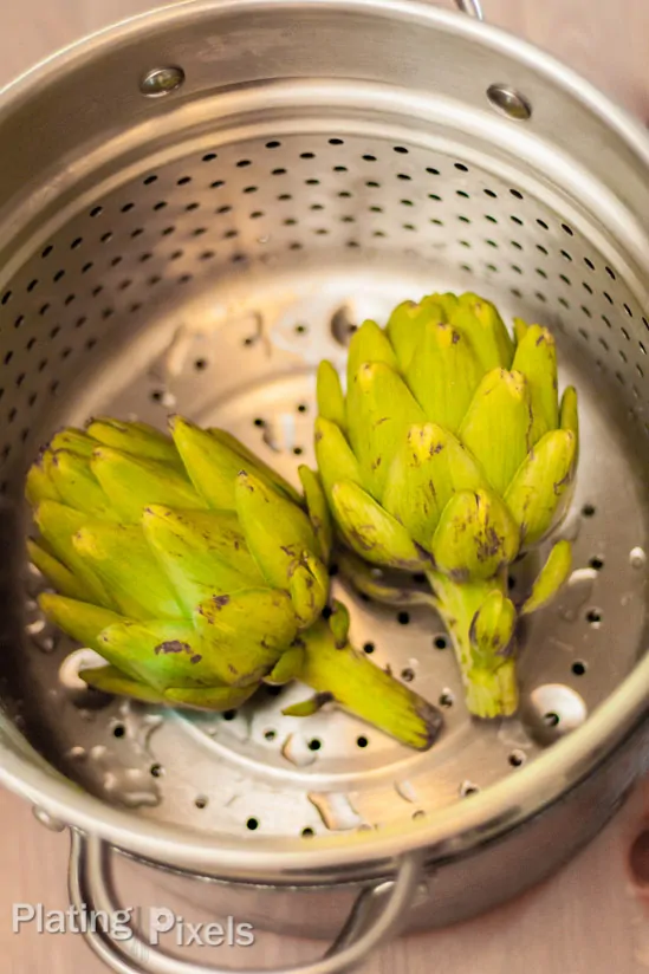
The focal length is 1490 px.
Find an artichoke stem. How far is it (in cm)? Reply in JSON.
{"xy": [491, 667], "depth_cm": 46.1}
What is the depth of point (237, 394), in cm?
55.2
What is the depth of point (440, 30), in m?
0.448
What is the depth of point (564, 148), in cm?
45.7
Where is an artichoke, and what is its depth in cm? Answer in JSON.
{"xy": [450, 471], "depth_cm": 43.6}
